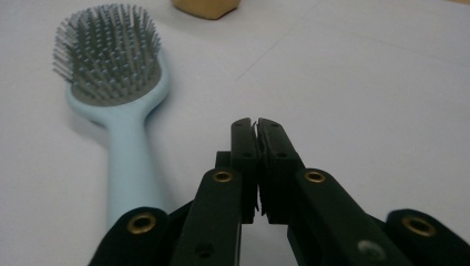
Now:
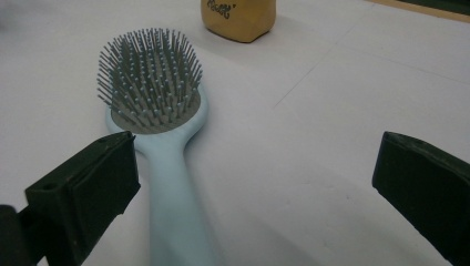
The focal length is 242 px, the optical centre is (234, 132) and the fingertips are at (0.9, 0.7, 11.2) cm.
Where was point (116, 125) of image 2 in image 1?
[76, 100]
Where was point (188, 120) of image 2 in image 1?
[149, 92]
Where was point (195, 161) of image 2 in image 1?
[157, 131]
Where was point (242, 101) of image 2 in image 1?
[206, 75]
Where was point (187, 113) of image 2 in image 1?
[148, 86]
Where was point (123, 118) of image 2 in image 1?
[83, 92]
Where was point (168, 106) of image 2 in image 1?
[125, 77]
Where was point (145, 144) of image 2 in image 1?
[105, 116]
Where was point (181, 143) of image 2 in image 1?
[141, 114]
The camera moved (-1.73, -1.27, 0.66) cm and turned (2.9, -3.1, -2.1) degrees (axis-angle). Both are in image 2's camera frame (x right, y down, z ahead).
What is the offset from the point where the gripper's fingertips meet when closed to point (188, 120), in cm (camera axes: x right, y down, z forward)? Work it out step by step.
Match in image 1: (149, 92)
Lens distortion: small
With the camera's turn undone = (149, 92) rotated by (-2.9, 3.1, 2.1) degrees = (165, 102)
Disparity in x = 165 − 188 = -23 px
Pixels from centre = 165 − 234 = -69 px
Depth = (focal length × move right − pixels from centre × move ahead) ÷ disparity = (242 × (-1.73) − (-69) × 0.66) ÷ (-23) = (-418.66 − (-45.54)) ÷ (-23) = -373.12 ÷ (-23) = 16.2 cm
Right of the camera = (x − centre x) × depth ÷ focal length = (188 − 234) × 16.2 ÷ 242 = -3.1 cm
Down from the camera = (y − centre y) × depth ÷ focal length = (120 − 132) × 16.2 ÷ 242 = -0.8 cm
Offset = (right, down, depth) − fingertips = (-3.1, -0.8, 16.2) − (0.9, 0.7, 11.2) = (-4.0, -1.5, 5.0) cm
If I closed now, would that point be between the fingertips? no
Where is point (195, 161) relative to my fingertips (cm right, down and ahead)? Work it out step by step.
Match in image 1: (157, 131)
Lens distortion: small
With the camera's turn undone = (157, 131) rotated by (-2.9, 3.1, 2.1) degrees = (171, 141)
Disparity in x = 171 − 195 = -24 px
Pixels from centre = 171 − 234 = -63 px
Depth = (focal length × move right − pixels from centre × move ahead) ÷ disparity = (242 × (-1.73) − (-63) × 0.66) ÷ (-24) = (-418.66 − (-41.58)) ÷ (-24) = -377.08 ÷ (-24) = 15.7 cm
Right of the camera = (x − centre x) × depth ÷ focal length = (195 − 234) × 15.7 ÷ 242 = -2.5 cm
Down from the camera = (y − centre y) × depth ÷ focal length = (161 − 132) × 15.7 ÷ 242 = 1.9 cm
Offset = (right, down, depth) − fingertips = (-2.5, 1.9, 15.7) − (0.9, 0.7, 11.2) = (-3.4, 1.2, 4.5) cm
If I closed now, would that point be between the fingertips? no
